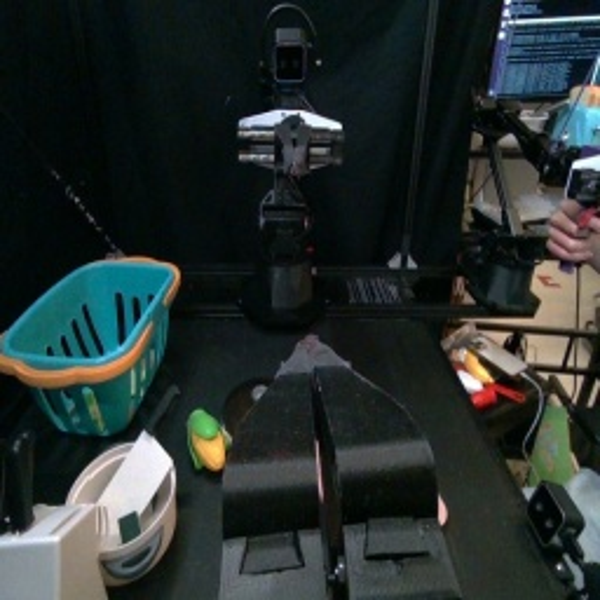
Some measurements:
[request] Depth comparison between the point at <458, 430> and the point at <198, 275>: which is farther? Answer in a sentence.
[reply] The point at <198, 275> is more distant.
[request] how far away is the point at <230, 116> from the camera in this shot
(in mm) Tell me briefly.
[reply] Around 852 mm.
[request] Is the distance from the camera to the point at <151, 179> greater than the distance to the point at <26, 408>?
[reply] Yes
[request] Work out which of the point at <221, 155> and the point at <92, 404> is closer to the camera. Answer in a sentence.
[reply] The point at <92, 404> is nearer.
